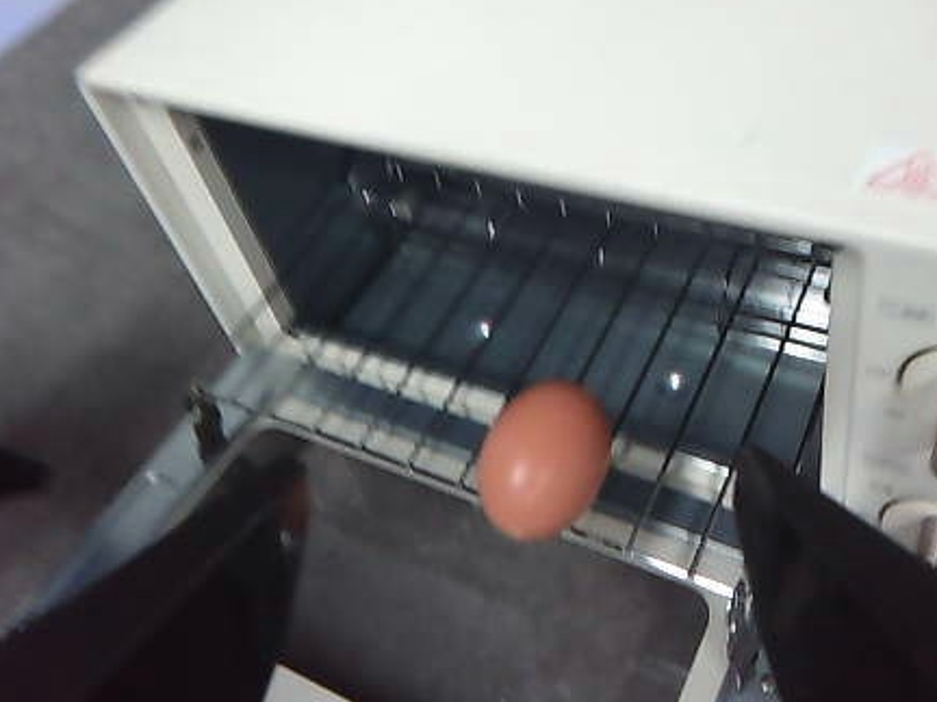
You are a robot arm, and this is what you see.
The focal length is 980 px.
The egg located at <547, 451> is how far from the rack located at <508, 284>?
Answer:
16.5 cm
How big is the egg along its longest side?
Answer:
6.3 cm
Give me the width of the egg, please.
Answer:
4.5 cm
